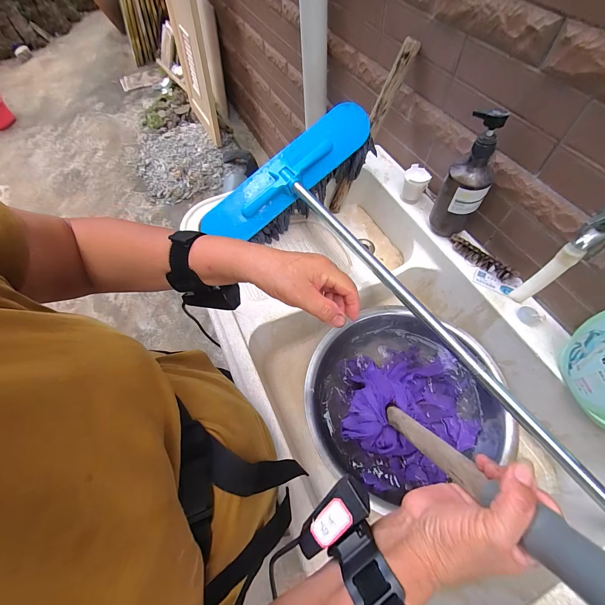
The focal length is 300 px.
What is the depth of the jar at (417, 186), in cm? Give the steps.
Opposite edges: (424, 167), (402, 200)
Real size across the line of sight: about 9.5 cm
Size in the image = sqrt((424 - 402)^2 + (200 - 167)^2) = 40 px
Distance = focal length * real size / size in the image = 300 * 9.5 / 40 = 71.2 cm
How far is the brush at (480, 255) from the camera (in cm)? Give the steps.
Opposite edges: (450, 240), (514, 280)
Real size across the line of sight: about 16.2 cm
Size in the image = sqrt((514 - 450)^2 + (280 - 240)^2) = 75 px
Distance = focal length * real size / size in the image = 300 * 16.2 / 75 = 64.8 cm
